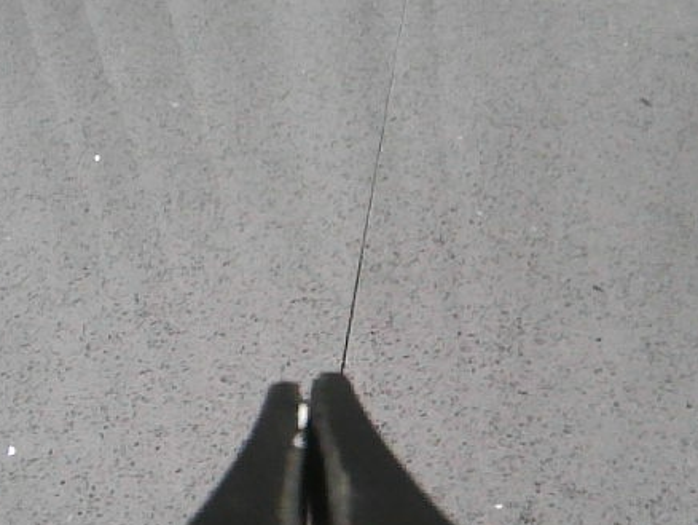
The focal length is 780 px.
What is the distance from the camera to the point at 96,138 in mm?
534

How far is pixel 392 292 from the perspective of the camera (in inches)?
16.33

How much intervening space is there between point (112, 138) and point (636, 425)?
37.3 centimetres

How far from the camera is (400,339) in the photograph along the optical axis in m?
0.393

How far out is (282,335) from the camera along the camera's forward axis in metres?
0.398

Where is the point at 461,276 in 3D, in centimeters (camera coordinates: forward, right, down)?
(42.0, 5.9, 0.7)

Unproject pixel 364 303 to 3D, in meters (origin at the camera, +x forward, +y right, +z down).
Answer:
(0.411, 0.008, 0.021)

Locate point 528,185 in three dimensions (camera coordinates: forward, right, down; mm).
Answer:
(469, 105, -45)

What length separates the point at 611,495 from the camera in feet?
1.084

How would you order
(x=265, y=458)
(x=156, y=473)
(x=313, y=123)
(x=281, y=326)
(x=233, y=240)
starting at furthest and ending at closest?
1. (x=313, y=123)
2. (x=233, y=240)
3. (x=281, y=326)
4. (x=156, y=473)
5. (x=265, y=458)

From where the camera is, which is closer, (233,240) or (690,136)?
(233,240)

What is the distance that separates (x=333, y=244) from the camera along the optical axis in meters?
0.443

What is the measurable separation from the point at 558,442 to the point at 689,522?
0.055 metres

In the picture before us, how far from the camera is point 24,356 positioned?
15.68 inches

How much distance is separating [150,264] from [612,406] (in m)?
0.251

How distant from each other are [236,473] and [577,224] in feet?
1.262

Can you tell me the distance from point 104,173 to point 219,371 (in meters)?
0.190

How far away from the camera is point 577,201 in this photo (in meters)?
0.456

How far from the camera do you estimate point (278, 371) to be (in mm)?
383

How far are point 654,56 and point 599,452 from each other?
0.326 m

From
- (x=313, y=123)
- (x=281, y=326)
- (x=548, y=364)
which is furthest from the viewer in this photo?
(x=313, y=123)

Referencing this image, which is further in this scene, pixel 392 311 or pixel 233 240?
pixel 233 240

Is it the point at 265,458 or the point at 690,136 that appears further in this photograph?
the point at 690,136
